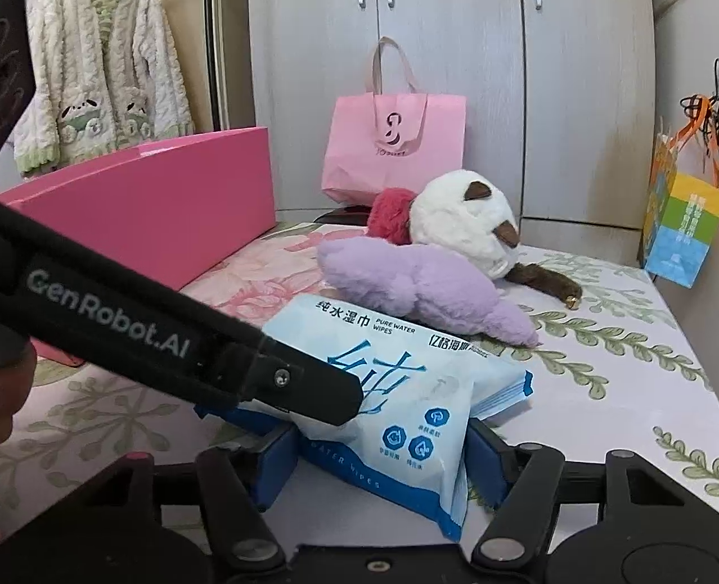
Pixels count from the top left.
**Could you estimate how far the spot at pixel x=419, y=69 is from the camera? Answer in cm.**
Close to 91.1 cm.

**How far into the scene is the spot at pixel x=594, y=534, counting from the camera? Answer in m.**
Its depth is about 0.050 m.

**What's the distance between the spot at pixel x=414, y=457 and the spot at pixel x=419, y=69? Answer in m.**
Around 0.995 m.

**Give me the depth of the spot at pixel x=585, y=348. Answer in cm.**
Close to 21.4 cm.

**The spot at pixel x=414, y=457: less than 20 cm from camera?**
yes

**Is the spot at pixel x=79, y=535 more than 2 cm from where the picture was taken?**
yes

